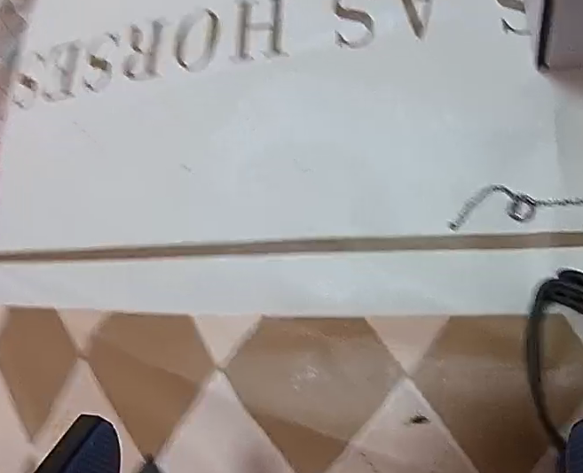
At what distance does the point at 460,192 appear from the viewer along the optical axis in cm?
16.4

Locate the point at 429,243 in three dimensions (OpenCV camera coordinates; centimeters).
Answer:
(4.3, 0.2, 16.4)

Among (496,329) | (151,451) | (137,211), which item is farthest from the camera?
(137,211)

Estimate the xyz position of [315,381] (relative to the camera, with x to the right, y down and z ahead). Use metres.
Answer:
(0.007, 0.045, 0.167)

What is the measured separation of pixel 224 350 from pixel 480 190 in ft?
0.323

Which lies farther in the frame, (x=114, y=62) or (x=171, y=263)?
(x=114, y=62)

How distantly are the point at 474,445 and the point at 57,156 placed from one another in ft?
0.662

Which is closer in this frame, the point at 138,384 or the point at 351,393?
the point at 351,393

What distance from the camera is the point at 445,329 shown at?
0.515 ft

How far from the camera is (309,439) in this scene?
0.163 metres

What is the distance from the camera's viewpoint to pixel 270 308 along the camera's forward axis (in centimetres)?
17.7

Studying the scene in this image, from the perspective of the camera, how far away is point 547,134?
0.159 metres

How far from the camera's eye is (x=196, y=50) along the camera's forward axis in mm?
211

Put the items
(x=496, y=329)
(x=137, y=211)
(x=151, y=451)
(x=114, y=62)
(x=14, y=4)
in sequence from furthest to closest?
1. (x=14, y=4)
2. (x=114, y=62)
3. (x=137, y=211)
4. (x=151, y=451)
5. (x=496, y=329)

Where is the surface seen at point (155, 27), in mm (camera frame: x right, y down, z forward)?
(-61, -92, 222)

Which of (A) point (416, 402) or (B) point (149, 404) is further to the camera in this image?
(B) point (149, 404)

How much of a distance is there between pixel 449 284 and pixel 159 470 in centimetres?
11.9

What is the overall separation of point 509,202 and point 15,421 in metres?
0.213

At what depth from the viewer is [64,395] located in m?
0.197

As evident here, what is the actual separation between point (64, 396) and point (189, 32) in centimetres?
15.6

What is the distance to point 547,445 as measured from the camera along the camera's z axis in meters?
0.139

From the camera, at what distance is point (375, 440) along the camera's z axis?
156mm
